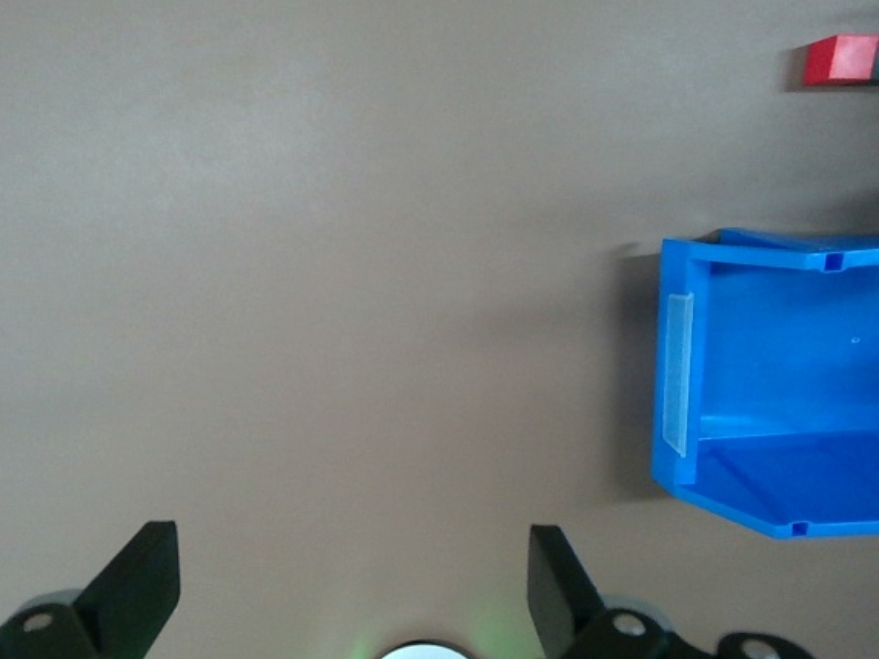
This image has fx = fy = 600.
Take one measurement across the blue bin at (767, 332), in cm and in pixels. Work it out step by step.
Physical span ~ 24.9 cm
Opposite edges: (766, 234), (766, 533)
Span in pixels = 533 - 234 = 299 px
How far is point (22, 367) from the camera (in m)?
0.619
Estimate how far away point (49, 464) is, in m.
0.649
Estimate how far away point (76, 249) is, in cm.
58.2
